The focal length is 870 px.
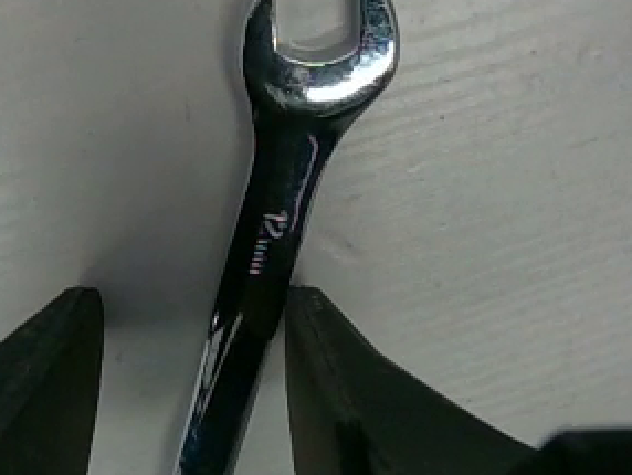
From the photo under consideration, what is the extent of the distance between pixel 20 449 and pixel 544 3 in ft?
0.327

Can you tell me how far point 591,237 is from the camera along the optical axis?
156mm

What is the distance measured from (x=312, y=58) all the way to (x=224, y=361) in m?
0.056

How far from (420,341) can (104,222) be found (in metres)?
0.061

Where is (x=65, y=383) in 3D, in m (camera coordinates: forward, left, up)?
(0.114, 0.034, -0.020)

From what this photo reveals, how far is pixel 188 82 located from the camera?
132 millimetres

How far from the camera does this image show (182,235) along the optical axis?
0.144m

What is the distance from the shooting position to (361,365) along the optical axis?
0.105 metres

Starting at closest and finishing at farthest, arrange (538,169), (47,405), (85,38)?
(47,405)
(85,38)
(538,169)

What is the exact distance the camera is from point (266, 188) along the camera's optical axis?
0.141 m

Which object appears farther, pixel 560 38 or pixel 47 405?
pixel 560 38

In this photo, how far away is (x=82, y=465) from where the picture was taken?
127 millimetres

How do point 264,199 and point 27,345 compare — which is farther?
point 264,199

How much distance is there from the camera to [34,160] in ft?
0.439

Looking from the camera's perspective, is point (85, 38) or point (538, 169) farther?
point (538, 169)

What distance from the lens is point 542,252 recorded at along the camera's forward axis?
0.156 metres

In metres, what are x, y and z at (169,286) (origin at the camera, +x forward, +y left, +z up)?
(0.148, 0.025, -0.008)

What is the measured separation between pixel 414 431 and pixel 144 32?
0.243 feet

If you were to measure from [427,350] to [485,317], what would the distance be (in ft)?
0.039

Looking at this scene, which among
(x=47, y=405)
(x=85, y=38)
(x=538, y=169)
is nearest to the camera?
(x=47, y=405)

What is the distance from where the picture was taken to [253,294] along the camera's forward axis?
149 millimetres

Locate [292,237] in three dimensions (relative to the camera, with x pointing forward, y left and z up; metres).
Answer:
(0.145, 0.004, 0.000)

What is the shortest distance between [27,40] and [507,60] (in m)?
0.074
